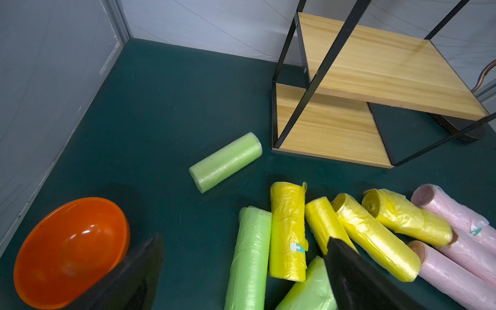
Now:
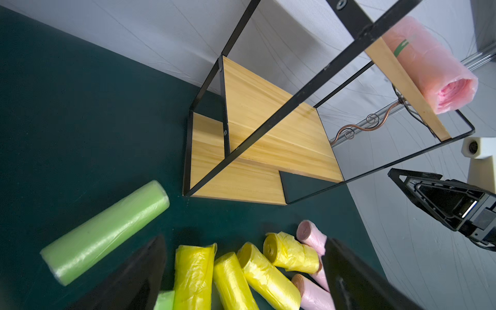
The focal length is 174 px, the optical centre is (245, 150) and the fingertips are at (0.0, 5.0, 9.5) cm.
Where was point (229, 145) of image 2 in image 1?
[308, 78]
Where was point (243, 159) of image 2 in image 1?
[323, 90]
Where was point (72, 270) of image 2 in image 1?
[206, 182]
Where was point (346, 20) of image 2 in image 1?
out of view
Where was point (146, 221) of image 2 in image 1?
[246, 162]
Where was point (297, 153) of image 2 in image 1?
[399, 84]
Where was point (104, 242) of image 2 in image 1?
[221, 169]
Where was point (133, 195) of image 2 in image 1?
[236, 140]
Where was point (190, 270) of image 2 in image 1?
[283, 199]
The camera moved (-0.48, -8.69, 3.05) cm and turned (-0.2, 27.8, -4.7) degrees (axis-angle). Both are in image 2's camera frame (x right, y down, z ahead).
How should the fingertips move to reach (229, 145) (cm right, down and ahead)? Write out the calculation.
Match in image 1: (308, 78)
Lens distortion: small, but non-square pixels can throw off triangulation
Depth ≈ 22.6 cm
Right of the camera = (x − centre x) × depth / focal length = (229 − 245) × 22.6 / 174 = -2.1 cm
Down from the camera = (y − centre y) × depth / focal length = (145 − 150) × 22.6 / 174 = -0.6 cm
Offset = (right, down, depth) − fingertips = (-2.1, -0.6, 22.6) − (0.0, 5.0, 9.5) = (-2.1, -5.6, 13.1) cm
Would closing now pinch that exact spot? no
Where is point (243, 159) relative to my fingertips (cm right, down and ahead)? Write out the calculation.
Match in image 1: (323, 90)
Lens distortion: small, but non-square pixels can throw off triangulation
Depth ≈ 23.2 cm
Right of the camera = (x − centre x) × depth / focal length = (243 − 245) × 23.2 / 174 = -0.3 cm
Down from the camera = (y − centre y) × depth / focal length = (159 − 150) × 23.2 / 174 = 1.2 cm
Offset = (right, down, depth) − fingertips = (-0.3, 1.2, 23.2) − (0.0, 5.0, 9.5) = (-0.3, -3.8, 13.7) cm
Would closing now pinch that exact spot? no
